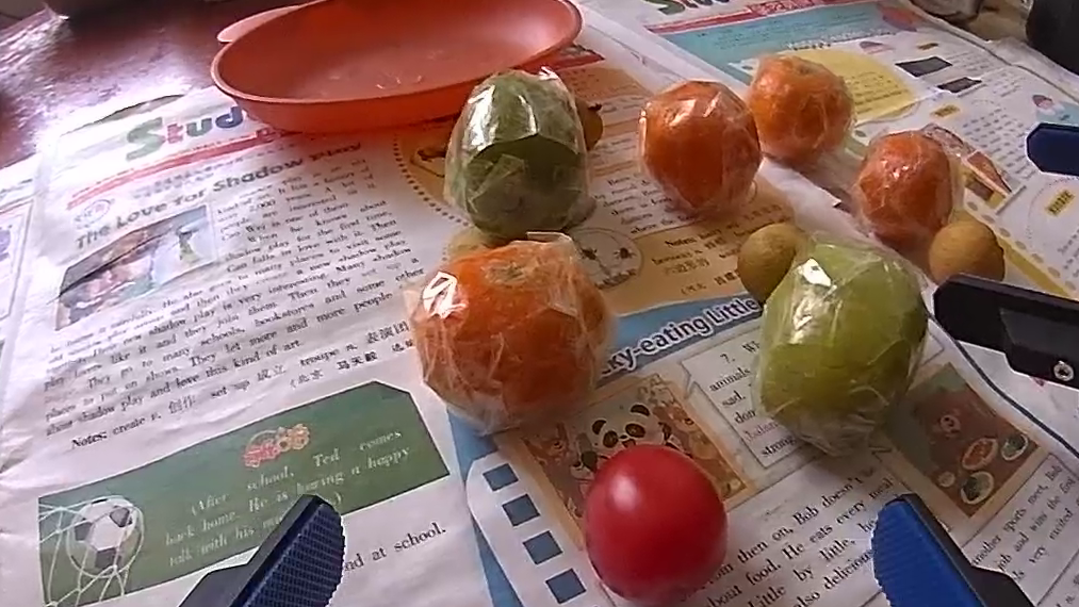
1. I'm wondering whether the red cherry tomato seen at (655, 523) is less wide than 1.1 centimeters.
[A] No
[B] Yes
A
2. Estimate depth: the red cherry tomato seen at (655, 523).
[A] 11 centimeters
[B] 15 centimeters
A
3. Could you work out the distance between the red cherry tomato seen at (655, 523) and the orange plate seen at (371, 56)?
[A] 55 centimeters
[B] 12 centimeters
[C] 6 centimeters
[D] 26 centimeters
D
